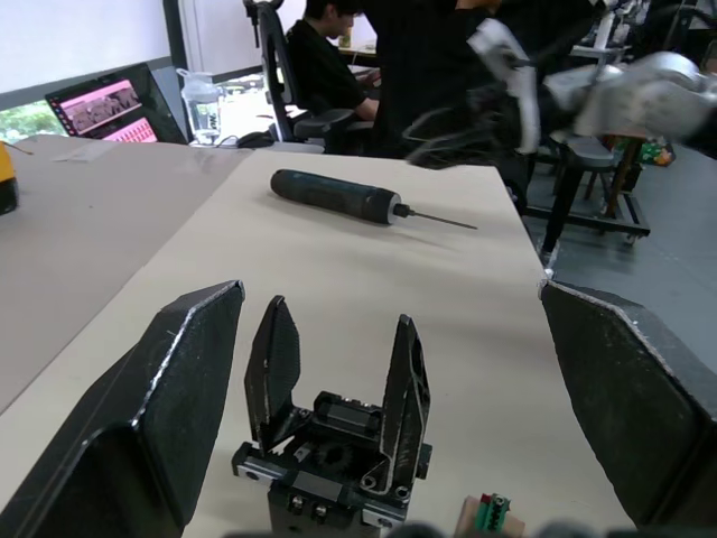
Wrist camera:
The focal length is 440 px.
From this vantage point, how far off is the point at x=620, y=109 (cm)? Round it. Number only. 37
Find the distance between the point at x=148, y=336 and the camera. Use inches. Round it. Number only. 3
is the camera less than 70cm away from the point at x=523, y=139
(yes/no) Yes
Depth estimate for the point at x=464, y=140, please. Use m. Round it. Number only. 0.39
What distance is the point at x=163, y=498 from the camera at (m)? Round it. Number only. 0.06
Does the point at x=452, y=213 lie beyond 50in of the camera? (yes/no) No
